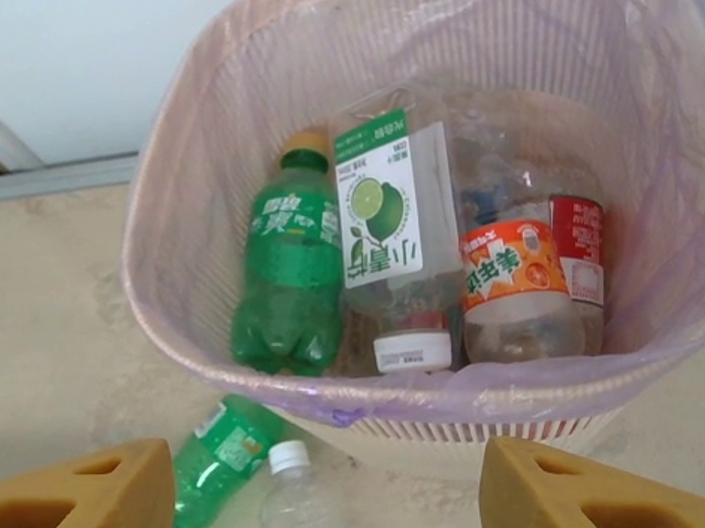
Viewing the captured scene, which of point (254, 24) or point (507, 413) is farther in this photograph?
point (254, 24)

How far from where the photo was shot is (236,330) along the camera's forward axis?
1.046 feet

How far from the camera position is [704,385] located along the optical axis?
0.459 m

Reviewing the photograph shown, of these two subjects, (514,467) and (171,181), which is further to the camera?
(171,181)

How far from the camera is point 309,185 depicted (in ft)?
1.153

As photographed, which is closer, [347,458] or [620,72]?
[620,72]

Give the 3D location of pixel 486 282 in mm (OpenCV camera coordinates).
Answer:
(70, 10, 316)

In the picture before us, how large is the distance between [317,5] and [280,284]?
0.161 m

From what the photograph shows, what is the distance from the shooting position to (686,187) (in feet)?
0.840

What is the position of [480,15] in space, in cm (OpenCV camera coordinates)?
(7.2, -14.1, 33.5)

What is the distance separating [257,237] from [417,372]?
11.9 centimetres

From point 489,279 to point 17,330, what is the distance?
1.797 feet

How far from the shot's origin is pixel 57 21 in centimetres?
62.3

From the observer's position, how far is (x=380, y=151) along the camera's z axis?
1.078 ft

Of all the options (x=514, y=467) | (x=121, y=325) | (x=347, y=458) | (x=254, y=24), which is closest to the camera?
(x=514, y=467)

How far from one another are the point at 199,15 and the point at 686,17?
50.0 centimetres

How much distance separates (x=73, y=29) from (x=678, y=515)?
0.720 metres

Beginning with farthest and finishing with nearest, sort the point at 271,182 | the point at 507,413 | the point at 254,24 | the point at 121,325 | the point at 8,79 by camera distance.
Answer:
1. the point at 8,79
2. the point at 121,325
3. the point at 271,182
4. the point at 254,24
5. the point at 507,413

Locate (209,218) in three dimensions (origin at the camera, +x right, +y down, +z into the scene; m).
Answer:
(-0.078, -0.025, 0.318)

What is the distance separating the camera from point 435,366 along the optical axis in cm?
30.3

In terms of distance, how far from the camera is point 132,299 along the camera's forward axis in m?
0.239

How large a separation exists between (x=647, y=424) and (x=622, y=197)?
0.201m

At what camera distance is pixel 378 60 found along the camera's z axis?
365 millimetres
